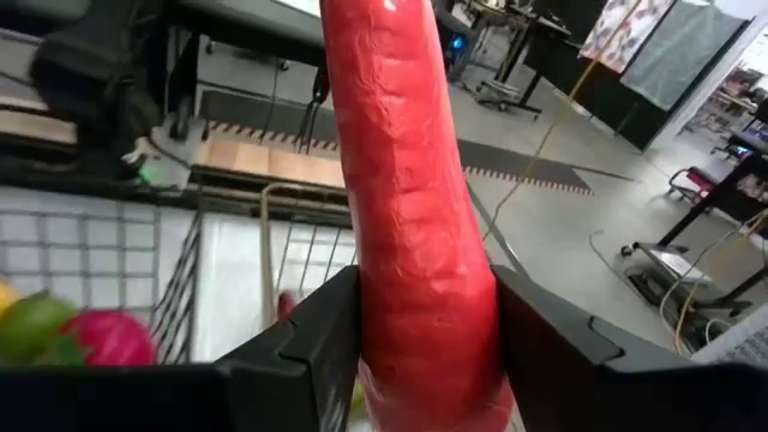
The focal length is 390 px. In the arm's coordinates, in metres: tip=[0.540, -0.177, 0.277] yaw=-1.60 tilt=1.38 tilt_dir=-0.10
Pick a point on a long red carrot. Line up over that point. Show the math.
Long red carrot: at (413, 228)
Going straight down, the gripper lands at: (423, 285)
Offset right in the picture ≈ -0.012 m
Offset up in the picture ≈ -0.005 m, after correcting for the viewing angle (in raw pixels, the point is above the landing spot)
Picture right, in the arm's axes = (cos(yaw), sin(yaw)) = (cos(-1.60), sin(-1.60)) = (-0.029, -1.000)
Picture up, in the arm's axes = (-sin(yaw), cos(yaw)) = (1.000, -0.029)
Move = offset right × picture right + offset up × picture up = -0.012 × (-0.029, -1.000) + (-0.005) × (1.000, -0.029) = (-0.005, 0.012) m
New position = tip + move = (0.540, -0.177) + (-0.005, 0.012) = (0.535, -0.165) m
Distance to move = √((-0.005)² + 0.012²) = 0.013 m
Lined up before the move (within 0.02 m)? 0.013 < 0.02, so yes
